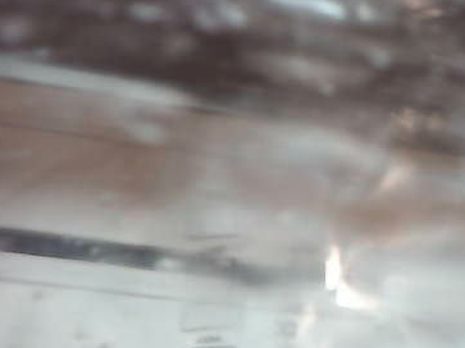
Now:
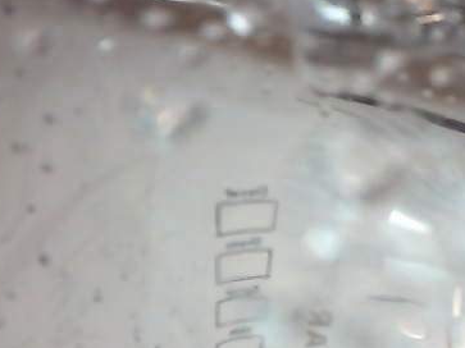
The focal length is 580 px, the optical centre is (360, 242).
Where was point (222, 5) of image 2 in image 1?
out of view
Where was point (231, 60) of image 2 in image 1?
out of view
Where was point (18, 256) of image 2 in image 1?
out of view
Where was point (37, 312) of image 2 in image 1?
out of view
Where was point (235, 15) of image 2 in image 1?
out of view
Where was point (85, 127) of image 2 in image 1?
out of view
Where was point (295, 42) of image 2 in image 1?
out of view
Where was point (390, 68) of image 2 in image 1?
out of view
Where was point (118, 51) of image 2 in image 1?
out of view
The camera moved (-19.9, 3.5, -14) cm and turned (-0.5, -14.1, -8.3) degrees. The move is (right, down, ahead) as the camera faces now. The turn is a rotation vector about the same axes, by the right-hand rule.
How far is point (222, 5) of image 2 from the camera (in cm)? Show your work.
Same point in image 1: out of view, so can't triangulate
Estimated depth ≈ 46.7 cm
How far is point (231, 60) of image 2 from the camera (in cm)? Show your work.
Same point in image 1: out of view, so can't triangulate
Estimated depth ≈ 46.1 cm
